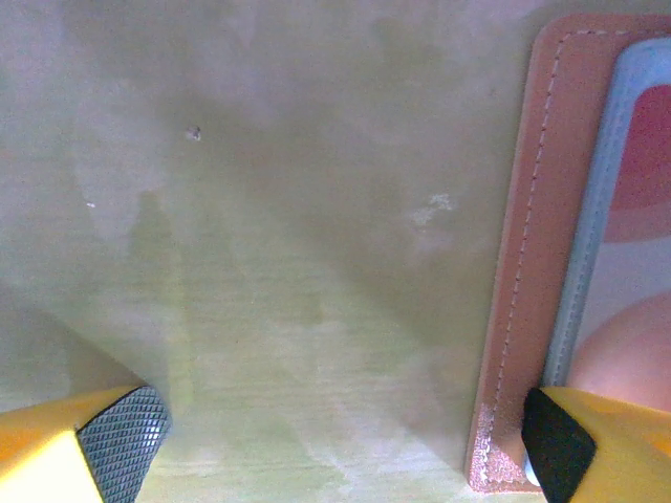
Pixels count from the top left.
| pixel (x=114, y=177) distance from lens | 7.2 cm |
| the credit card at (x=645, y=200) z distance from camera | 7.1 cm |
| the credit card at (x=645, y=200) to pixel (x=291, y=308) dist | 6.7 cm |
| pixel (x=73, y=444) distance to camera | 6.9 cm |
